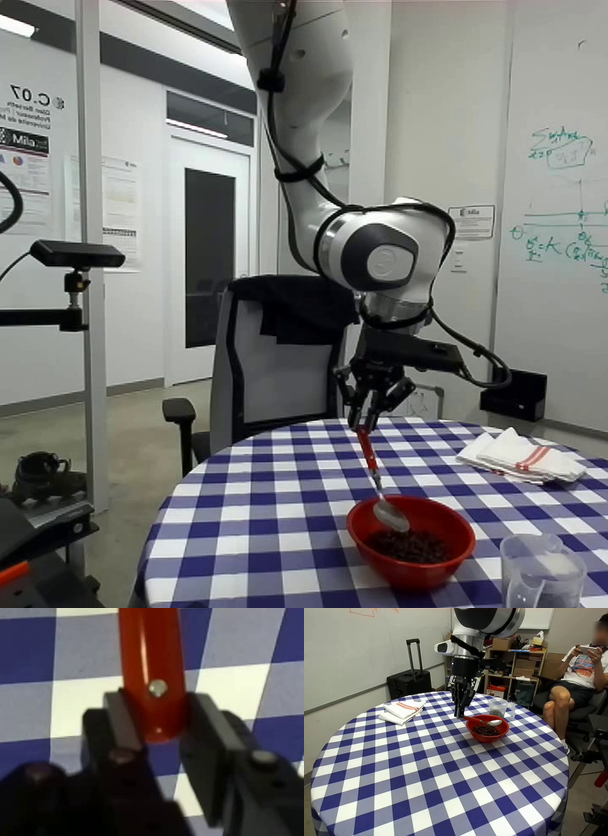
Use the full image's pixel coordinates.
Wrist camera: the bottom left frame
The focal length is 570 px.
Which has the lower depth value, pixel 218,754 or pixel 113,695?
Pixel 218,754
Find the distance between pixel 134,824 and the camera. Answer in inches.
4.0 inches
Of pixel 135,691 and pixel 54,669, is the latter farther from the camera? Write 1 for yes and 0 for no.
1
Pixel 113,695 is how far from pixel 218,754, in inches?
1.6 inches
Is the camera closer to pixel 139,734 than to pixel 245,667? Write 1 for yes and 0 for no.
1
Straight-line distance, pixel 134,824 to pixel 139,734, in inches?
1.9 inches
